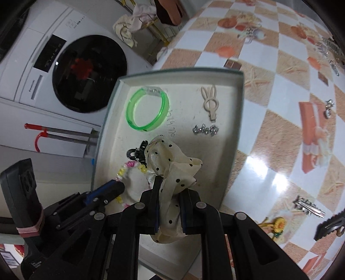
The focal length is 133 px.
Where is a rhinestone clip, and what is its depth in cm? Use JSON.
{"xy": [206, 130], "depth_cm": 16.1}
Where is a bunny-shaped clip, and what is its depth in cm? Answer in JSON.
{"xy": [210, 103], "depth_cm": 16.2}
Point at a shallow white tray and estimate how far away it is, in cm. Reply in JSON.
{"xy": [235, 120], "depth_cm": 14.5}
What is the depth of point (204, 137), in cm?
16.1
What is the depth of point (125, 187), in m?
0.194
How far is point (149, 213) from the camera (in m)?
0.073
